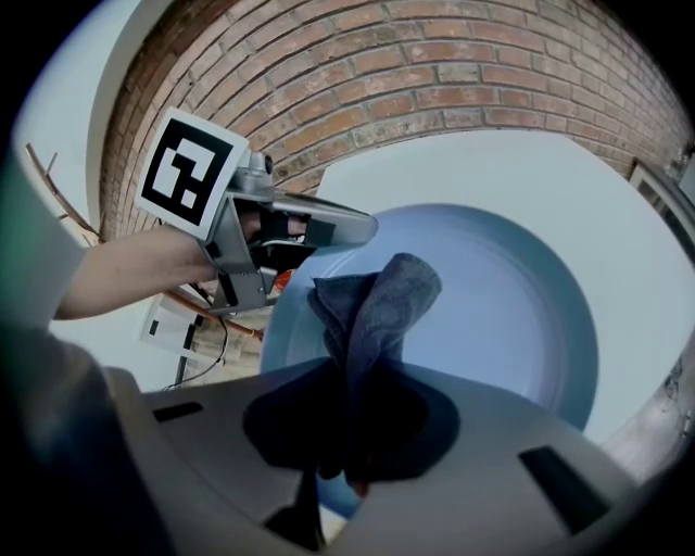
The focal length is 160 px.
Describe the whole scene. A gripper in the foreground holds a dark grey-blue cloth over a large round blue dish on a white table. On the left, a forearm reaches in with another gripper device that carries a square black-and-white marker. A reddish brick wall curves across the background because of the wide-angle lens.
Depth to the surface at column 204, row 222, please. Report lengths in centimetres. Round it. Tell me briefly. 7 cm.
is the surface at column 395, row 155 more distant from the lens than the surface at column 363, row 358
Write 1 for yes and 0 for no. 1
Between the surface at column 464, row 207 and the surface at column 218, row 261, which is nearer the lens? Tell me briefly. I'd say the surface at column 218, row 261.
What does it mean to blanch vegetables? Boil briefly, then cool in ice water
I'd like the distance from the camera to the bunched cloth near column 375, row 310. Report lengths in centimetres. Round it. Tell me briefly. Its depth is about 10 cm.
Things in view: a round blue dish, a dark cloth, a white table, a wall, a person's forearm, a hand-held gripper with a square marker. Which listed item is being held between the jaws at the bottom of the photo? Cloth
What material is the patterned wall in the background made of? Brick
